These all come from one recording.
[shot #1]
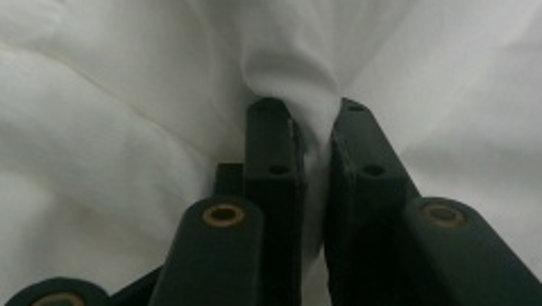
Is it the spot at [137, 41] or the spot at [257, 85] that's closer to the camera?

The nearer to the camera, of the spot at [137, 41] and the spot at [257, 85], is the spot at [257, 85].

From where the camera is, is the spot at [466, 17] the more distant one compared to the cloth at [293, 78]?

Yes.

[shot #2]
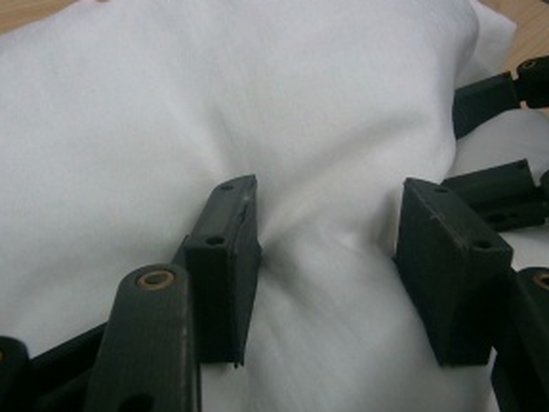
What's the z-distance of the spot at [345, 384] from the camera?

In this image, the depth of the spot at [345, 384] is roughly 3.3 in.

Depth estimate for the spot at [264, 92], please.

From the viewpoint of this photo, the spot at [264, 92] is 4.9 in away.

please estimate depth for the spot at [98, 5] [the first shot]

The spot at [98, 5] is at a depth of 5.3 in.

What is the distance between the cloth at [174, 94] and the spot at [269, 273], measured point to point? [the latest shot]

Between the cloth at [174, 94] and the spot at [269, 273], the distance is 2.4 in.

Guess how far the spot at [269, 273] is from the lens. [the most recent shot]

The z-distance from the camera to the spot at [269, 273] is 4.4 in.

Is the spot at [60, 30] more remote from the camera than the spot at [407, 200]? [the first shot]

Yes.

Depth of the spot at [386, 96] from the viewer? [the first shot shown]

The camera sees the spot at [386, 96] at a depth of 5.6 in.

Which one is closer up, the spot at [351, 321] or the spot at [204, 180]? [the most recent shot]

In the comparison between the spot at [351, 321] and the spot at [204, 180], the closer to the camera is the spot at [351, 321].

